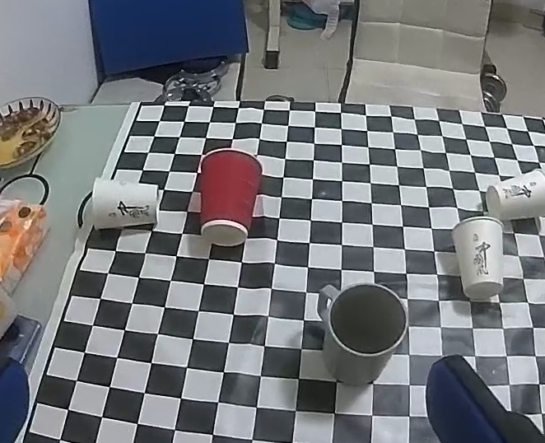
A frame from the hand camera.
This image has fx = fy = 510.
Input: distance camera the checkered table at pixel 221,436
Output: 0.533 m
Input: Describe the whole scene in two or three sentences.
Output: A table with a black-and-white checkered covering holds a gray mug, a red cup and several white paper cups with dark writing, some of them lying on their sides. On the left there is a bowl and an orange package, and behind the table are a light-colored chair and a blue panel. Dark blue gripper fingers show at the lower edges of the view.
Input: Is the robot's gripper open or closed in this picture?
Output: The gripper is open, with its two fingers far apart.
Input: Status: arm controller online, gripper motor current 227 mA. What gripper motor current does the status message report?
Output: 227 mA
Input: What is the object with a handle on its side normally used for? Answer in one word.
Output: Drinking
